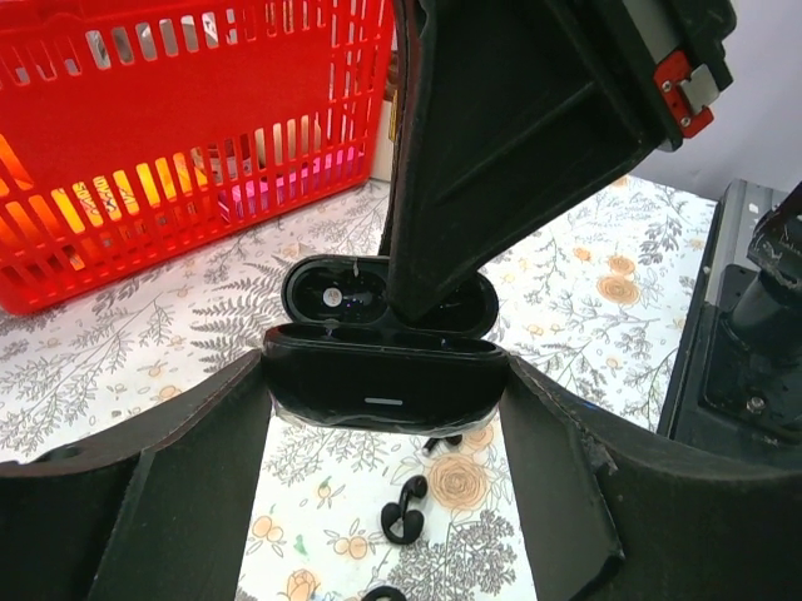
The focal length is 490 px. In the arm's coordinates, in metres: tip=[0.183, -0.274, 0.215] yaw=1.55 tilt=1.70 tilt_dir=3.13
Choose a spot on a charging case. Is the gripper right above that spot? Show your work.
Charging case: pixel (382, 391)
Where the gripper would land: (386, 364)
Error right in the image ≈ -0.002 m
Error up in the image ≈ -0.017 m
Image right, in the arm's axes = (cos(yaw), sin(yaw)) = (cos(1.55), sin(1.55)) = (0.021, 1.000)
Image up, in the arm's axes = (-sin(yaw), cos(yaw)) = (-1.000, 0.021)
Move = error right · image right + error up · image up = -0.002 · (0.021, 1.000) + (-0.017) · (-1.000, 0.021) = (0.017, -0.002) m
Target = tip + move = (0.183, -0.274) + (0.017, -0.002) = (0.200, -0.276) m
Length of the move = √(0.017² + (-0.002)²) = 0.017 m
Lined up (within 0.02 m)? 0.017 < 0.02, so yes
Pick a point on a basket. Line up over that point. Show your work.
Basket: pixel (187, 125)
Where the gripper would land: (386, 364)
Error right in the image ≈ -0.161 m
Error up in the image ≈ 0.287 m
Image right, in the arm's axes = (cos(yaw), sin(yaw)) = (cos(1.55), sin(1.55)) = (0.021, 1.000)
Image up, in the arm's axes = (-sin(yaw), cos(yaw)) = (-1.000, 0.021)
Move = error right · image right + error up · image up = -0.161 · (0.021, 1.000) + 0.287 · (-1.000, 0.021) = (-0.290, -0.155) m
Target = tip + move = (0.183, -0.274) + (-0.290, -0.155) = (-0.107, -0.429) m
Length of the move = √((-0.290)² + (-0.155)²) = 0.329 m
Lined up before the move (within 0.02 m)? 0.329 ≥ 0.02, so no
